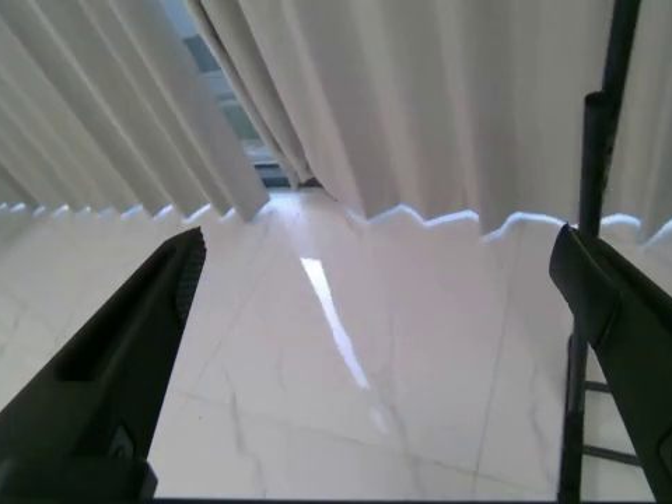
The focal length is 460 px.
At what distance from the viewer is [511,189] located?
52.18 inches

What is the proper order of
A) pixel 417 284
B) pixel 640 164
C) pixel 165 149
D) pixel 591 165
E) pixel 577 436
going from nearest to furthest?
pixel 591 165 < pixel 577 436 < pixel 640 164 < pixel 417 284 < pixel 165 149

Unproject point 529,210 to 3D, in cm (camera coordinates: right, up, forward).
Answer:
(58.5, 12.4, 136.2)

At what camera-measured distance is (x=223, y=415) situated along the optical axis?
4.032 ft

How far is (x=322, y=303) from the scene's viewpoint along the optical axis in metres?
1.39

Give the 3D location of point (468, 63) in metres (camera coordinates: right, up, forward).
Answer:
(0.314, 0.446, 1.071)

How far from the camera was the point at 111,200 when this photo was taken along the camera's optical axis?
2105mm

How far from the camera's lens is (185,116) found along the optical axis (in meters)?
1.52

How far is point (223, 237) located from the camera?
175.4cm

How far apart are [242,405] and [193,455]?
6.70 inches

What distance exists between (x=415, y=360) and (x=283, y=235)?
2.323ft

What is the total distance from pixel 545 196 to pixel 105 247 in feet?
5.62

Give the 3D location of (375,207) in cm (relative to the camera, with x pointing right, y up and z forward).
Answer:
(13.6, 14.9, 155.0)

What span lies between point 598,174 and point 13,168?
8.311 ft

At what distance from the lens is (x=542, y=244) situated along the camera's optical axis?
4.240 ft

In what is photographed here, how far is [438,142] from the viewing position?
50.66 inches

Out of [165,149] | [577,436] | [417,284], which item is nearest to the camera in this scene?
[577,436]

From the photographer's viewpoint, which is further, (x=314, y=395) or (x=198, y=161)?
(x=198, y=161)

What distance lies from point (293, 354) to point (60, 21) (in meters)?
1.31

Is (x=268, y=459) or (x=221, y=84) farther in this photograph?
(x=221, y=84)

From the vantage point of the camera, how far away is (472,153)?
4.007 feet

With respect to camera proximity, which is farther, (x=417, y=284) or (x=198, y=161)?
(x=198, y=161)

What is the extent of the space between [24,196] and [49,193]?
0.24m
